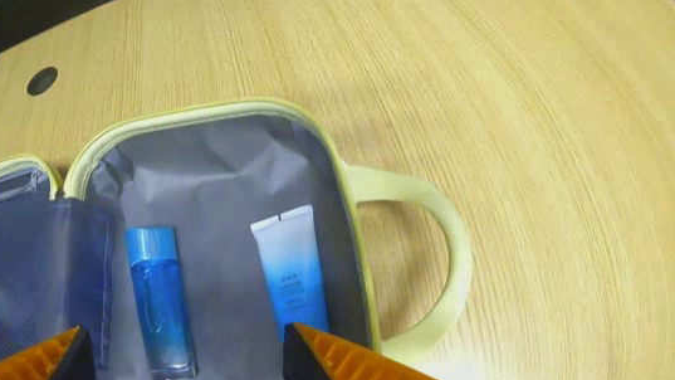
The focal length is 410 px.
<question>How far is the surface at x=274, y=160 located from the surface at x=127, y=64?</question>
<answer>10.3 in.</answer>
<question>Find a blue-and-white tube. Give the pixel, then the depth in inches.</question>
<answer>x=290, y=271, 11.5 in</answer>
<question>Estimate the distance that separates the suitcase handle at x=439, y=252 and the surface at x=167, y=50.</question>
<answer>15.2 in.</answer>
